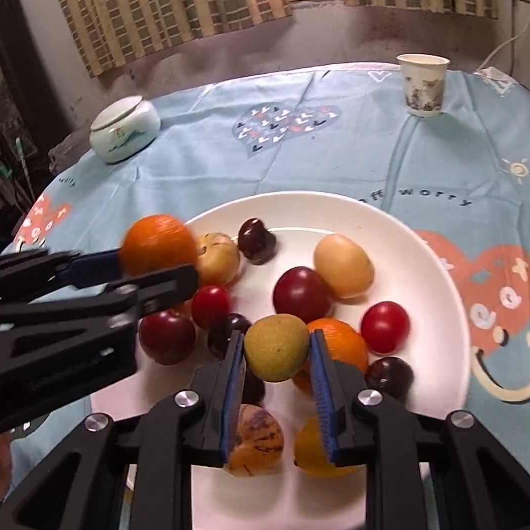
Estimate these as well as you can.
1. For my lab report, what is the width of the pale yellow fruit at (343, 263)? Tell me briefly.
Around 44 mm across.
2. Calculate the distance from the white plate at (287, 508) to the pale yellow fruit at (343, 263). Answer in a sentence.
It's about 152 mm.
